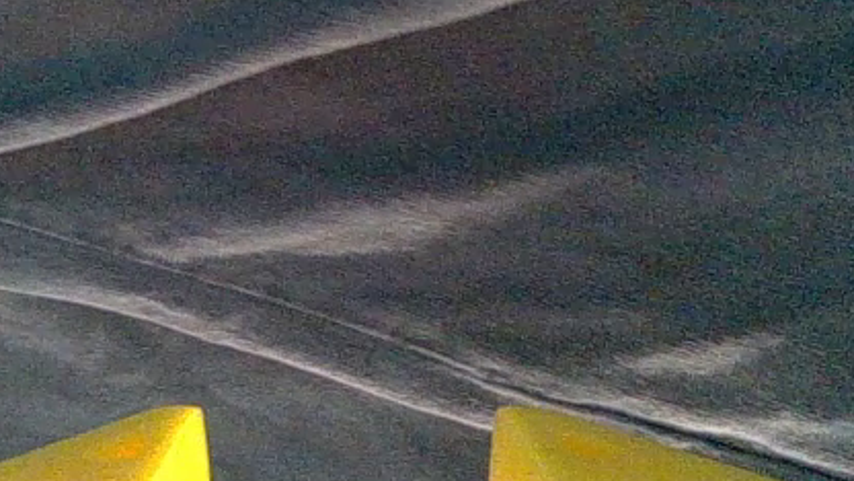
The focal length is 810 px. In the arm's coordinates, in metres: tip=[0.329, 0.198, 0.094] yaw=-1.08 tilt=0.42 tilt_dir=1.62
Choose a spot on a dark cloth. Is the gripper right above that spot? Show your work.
Dark cloth: at (333, 118)
Where the gripper would land: (478, 233)
Offset right in the image ≈ -0.031 m
Offset up in the image ≈ 0.019 m
Image right, in the arm's axes = (cos(yaw), sin(yaw)) = (cos(-1.08), sin(-1.08)) = (0.471, -0.882)
Image up, in the arm's axes = (-sin(yaw), cos(yaw)) = (0.882, 0.471)
Move = offset right · image right + offset up · image up = -0.031 · (0.471, -0.882) + 0.019 · (0.882, 0.471) = (0.002, 0.036) m
Target = tip + move = (0.329, 0.198) + (0.002, 0.036) = (0.331, 0.234) m
Length of the move = √(0.002² + 0.036²) = 0.036 m
Lined up (within 0.02 m)? 0.036 ≥ 0.02, so no
